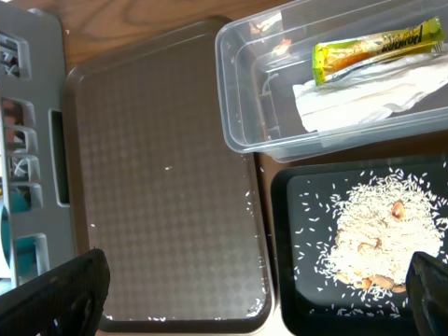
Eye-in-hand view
The approach depth from the fingertips to the green-and-yellow wrapper at (378, 49) is about 10.6 inches.
In the tool frame, the up-or-down offset from the tool line to the green-and-yellow wrapper at (378, 49) is 2.1 inches up.
To be in line with the green-and-yellow wrapper at (378, 49), the fingertips should slide 5.1 inches to the right.
